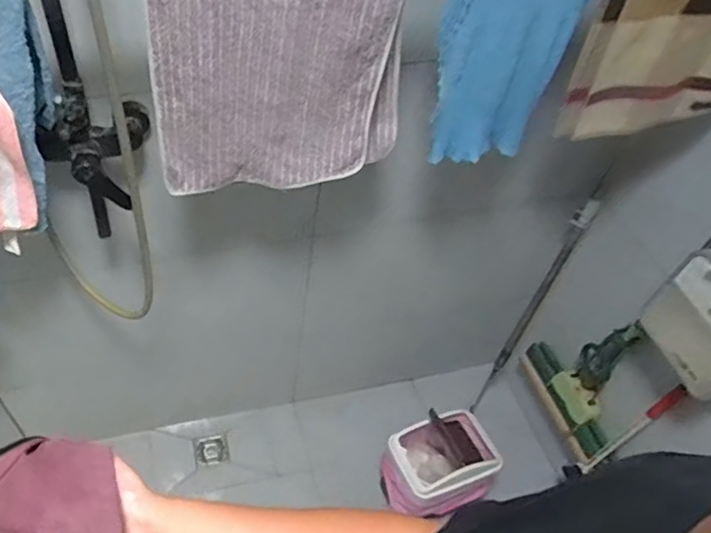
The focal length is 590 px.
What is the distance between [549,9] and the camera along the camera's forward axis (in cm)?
81.2

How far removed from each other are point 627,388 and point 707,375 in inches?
14.62

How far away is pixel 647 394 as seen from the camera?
1.40 m

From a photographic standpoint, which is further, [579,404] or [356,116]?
[579,404]

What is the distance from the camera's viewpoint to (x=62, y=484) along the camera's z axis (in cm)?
47.5

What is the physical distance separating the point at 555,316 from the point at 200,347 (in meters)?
0.93

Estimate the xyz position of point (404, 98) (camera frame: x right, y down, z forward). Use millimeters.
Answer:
(80, -295, 1090)

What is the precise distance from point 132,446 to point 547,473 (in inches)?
45.94

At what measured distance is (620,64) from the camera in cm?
84.4

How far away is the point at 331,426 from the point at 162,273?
0.74 m

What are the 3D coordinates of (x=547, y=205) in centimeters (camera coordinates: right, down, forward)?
(38.6, -12.4, 132.0)

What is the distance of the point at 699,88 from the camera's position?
3.125ft

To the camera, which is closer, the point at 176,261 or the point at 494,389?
the point at 176,261

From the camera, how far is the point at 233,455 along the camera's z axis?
5.431ft

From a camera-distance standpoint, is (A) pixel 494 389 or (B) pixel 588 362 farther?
(A) pixel 494 389

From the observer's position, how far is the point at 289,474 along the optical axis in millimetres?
1690

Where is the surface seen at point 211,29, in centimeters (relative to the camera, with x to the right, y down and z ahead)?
(-17.3, -28.1, 69.7)

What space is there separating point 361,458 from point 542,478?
504mm

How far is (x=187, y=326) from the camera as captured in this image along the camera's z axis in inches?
59.34

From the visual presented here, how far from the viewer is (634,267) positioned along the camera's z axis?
4.774ft

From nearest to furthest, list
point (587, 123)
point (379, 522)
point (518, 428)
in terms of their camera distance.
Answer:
point (379, 522) → point (587, 123) → point (518, 428)

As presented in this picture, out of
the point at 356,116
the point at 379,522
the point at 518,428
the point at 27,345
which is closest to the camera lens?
the point at 379,522

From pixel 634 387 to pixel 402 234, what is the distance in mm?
605
